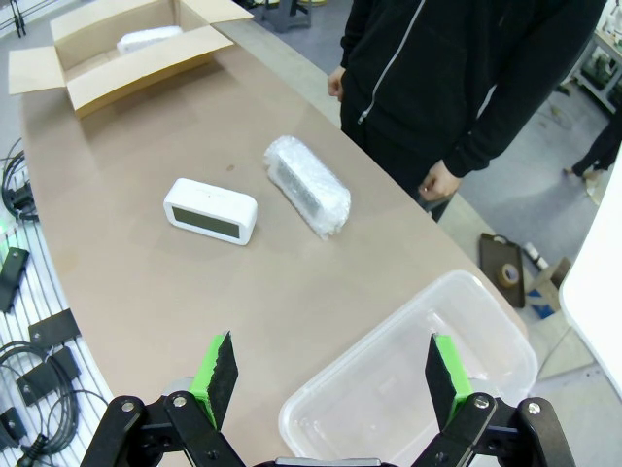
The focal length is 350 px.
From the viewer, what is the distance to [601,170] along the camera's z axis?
2074 mm

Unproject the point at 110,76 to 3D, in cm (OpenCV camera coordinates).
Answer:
(-38.9, -31.6, 55.4)

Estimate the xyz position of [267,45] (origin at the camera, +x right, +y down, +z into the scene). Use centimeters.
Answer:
(-32.1, -142.3, 230.5)

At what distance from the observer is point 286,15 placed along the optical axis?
2303mm

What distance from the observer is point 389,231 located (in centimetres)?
60.0

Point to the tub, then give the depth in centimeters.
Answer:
[408, 390], 47.2 centimeters

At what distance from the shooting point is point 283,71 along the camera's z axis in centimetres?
215.2

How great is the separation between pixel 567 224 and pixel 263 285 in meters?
2.345

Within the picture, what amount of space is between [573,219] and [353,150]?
2236mm

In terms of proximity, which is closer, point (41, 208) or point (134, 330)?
point (134, 330)

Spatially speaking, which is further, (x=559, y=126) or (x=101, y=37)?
(x=559, y=126)

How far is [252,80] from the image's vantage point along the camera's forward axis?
74.8cm

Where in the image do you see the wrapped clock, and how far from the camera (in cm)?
[306,185], 52.9 cm

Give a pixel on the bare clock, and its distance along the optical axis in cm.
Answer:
(211, 211), 48.7 cm

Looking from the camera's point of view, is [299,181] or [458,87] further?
[458,87]

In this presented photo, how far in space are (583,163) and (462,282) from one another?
259.7 cm

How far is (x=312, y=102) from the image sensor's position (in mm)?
2034

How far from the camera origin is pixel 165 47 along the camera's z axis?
61.3 centimetres

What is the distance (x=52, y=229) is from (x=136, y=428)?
23.26 inches

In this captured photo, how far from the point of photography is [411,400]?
1.529 ft
